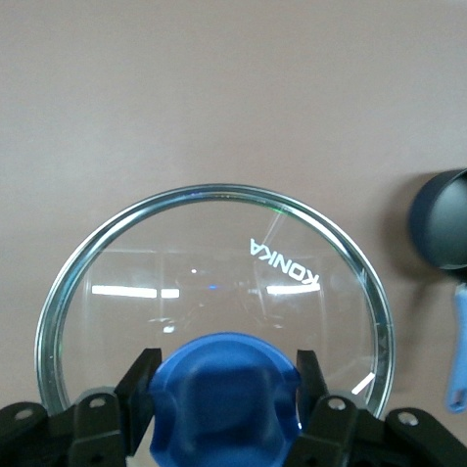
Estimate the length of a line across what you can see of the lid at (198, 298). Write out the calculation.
Actual size ≈ 16.2 cm
Edges: (47, 298), (386, 300)
Size in pixels = √((386 - 47)² + (300 - 298)²) = 339 px
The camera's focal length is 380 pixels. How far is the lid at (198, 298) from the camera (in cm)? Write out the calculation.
Depth = focal length × actual size / size in pixels = 380 × 16.2 / 339 = 18.2 cm
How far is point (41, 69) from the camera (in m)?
0.545
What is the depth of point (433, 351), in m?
0.605
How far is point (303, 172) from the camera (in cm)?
56.7
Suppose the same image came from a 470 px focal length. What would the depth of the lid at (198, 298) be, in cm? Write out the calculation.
Depth = focal length × actual size / size in pixels = 470 × 16.2 / 339 = 22.5 cm
